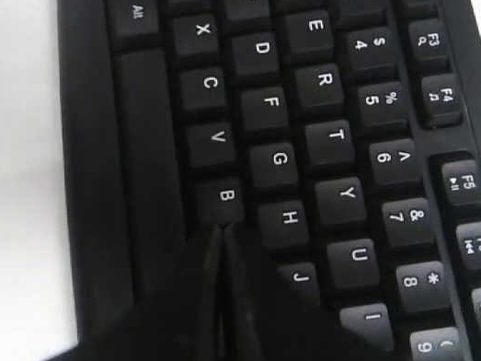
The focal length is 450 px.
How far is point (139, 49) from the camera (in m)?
0.155
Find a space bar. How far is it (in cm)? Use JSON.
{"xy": [143, 135], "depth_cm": 14.9}
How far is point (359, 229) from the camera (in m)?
0.143
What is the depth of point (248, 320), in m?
0.070
